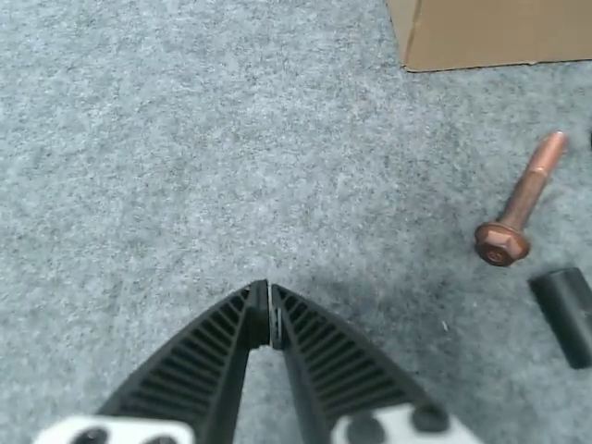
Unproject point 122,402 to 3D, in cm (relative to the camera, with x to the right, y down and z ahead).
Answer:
(-3.2, 3.6, 8.3)

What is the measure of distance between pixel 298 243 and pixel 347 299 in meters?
0.023

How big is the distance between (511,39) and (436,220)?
3.09 inches

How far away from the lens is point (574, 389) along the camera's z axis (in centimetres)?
13.2

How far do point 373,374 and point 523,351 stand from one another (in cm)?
7.3

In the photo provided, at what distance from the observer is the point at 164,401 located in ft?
0.273

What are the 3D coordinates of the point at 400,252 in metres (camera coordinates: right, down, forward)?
(0.037, 0.011, 0.139)

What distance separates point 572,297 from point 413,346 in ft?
0.172

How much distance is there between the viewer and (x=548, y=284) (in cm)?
13.6

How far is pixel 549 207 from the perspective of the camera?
14.7 cm

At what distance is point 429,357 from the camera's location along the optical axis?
131mm

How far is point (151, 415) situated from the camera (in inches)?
3.11

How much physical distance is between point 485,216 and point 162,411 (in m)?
0.117

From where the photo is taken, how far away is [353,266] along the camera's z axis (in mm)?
136

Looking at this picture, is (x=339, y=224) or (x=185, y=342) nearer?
(x=185, y=342)

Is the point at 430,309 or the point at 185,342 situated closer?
the point at 185,342

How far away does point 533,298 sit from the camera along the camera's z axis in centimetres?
13.8

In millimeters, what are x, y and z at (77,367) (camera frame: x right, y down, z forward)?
(-61, 44, 123)

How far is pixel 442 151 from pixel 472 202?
0.020 meters

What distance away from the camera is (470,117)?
152 millimetres

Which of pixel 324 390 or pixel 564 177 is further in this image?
pixel 564 177
